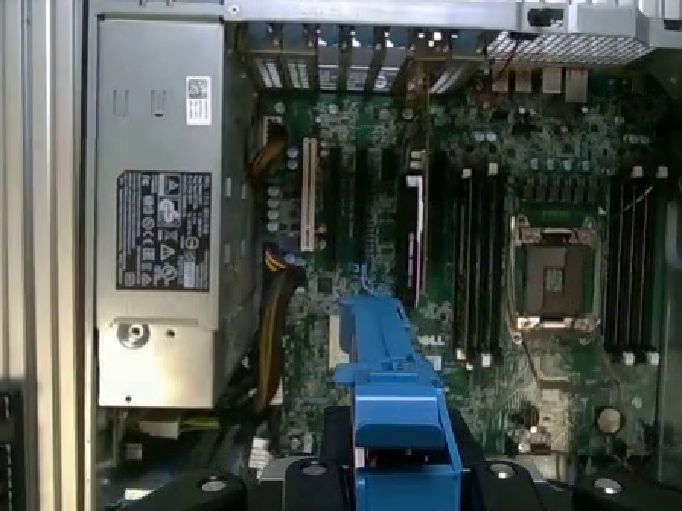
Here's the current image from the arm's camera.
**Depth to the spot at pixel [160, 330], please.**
32.6 cm

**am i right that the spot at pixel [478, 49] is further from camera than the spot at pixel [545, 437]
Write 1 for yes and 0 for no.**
0

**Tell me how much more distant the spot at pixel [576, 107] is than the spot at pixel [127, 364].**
14.1 cm

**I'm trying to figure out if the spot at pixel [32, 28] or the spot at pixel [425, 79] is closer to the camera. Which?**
the spot at pixel [425, 79]

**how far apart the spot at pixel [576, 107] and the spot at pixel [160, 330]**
35.5 cm

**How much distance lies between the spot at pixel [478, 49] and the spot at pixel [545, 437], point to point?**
31.2 cm

